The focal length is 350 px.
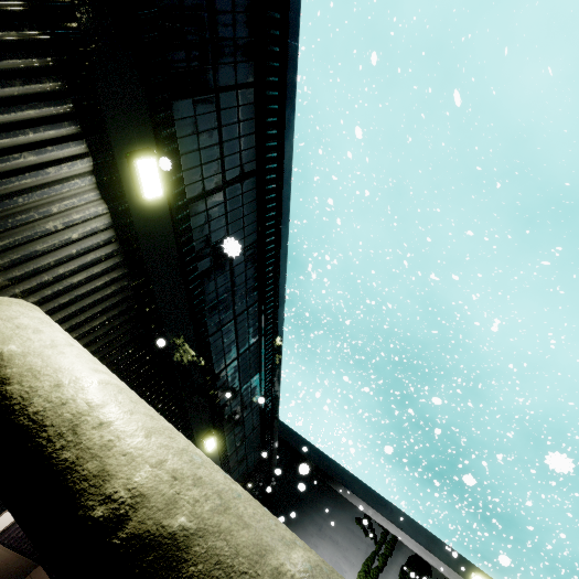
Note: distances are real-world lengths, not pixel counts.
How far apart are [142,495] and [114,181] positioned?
3.04m

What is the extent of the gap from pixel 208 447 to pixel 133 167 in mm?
6270

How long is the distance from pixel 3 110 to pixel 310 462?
677 inches

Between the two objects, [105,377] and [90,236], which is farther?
[90,236]

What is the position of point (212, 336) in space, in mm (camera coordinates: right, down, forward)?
(-1431, 905, 6667)

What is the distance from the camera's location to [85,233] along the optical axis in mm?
3815

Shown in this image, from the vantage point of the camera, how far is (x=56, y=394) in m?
2.60

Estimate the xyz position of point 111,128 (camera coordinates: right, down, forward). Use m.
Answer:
(-1.68, -1.52, 3.59)

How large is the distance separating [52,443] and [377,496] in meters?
16.5

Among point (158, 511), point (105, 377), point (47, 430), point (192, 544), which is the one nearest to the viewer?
point (192, 544)

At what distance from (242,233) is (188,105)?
2.15 meters

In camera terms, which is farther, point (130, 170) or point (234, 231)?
point (234, 231)

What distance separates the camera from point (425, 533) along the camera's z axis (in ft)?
46.9

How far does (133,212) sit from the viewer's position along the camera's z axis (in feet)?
13.6

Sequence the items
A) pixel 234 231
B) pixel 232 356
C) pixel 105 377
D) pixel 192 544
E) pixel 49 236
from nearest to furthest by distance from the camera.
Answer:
pixel 192 544
pixel 105 377
pixel 49 236
pixel 234 231
pixel 232 356

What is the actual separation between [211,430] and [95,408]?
234 inches

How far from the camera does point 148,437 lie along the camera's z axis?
2.45 meters

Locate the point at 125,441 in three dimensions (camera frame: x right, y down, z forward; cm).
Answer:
(-108, 101, 236)

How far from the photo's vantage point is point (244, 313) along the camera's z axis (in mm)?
7194

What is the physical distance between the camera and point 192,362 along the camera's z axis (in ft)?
20.6

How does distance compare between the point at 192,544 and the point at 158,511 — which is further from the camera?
the point at 158,511

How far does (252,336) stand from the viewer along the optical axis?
25.8 ft

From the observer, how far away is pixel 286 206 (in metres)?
6.19
